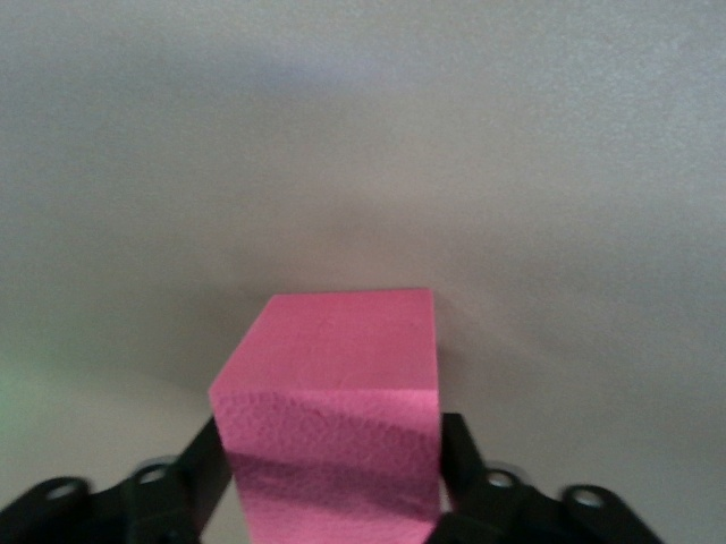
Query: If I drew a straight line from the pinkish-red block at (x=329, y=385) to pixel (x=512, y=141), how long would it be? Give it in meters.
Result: Best guess: 0.091 meters.
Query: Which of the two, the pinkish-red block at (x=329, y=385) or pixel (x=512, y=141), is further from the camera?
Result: Pixel (x=512, y=141).
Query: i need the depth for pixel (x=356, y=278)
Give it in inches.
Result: Maybe 6.2 inches.
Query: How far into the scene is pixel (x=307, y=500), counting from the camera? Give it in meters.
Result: 0.120 meters, roughly.
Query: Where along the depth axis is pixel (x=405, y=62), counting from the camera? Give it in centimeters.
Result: That's 12.9 centimeters.
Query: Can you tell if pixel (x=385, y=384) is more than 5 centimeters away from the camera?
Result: yes
